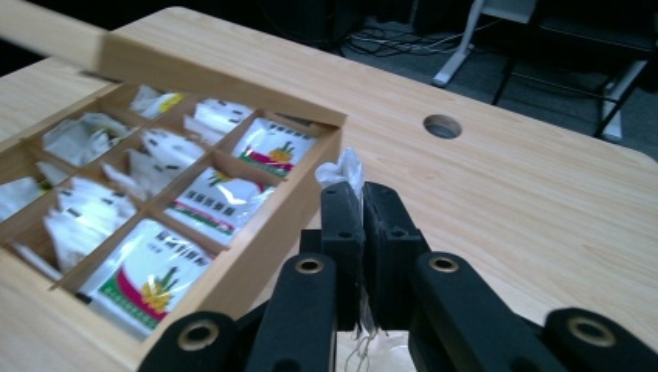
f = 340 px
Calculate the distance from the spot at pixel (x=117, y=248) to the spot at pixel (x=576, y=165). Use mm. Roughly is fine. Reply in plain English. I'd say 473 millimeters.
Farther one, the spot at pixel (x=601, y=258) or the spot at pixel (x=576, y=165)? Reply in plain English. The farther one is the spot at pixel (x=576, y=165).
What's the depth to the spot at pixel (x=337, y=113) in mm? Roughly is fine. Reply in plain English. Roughly 282 millimeters from the viewpoint.
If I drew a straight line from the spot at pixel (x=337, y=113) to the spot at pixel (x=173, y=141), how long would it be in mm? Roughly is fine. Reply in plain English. Around 138 millimeters.
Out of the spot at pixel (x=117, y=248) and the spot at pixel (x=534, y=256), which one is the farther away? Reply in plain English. The spot at pixel (x=534, y=256) is the farther one.
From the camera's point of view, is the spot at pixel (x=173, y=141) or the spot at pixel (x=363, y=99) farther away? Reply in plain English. The more distant is the spot at pixel (x=363, y=99).
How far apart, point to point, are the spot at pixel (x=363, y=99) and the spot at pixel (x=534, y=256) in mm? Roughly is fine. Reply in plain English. My estimate is 277 millimeters.
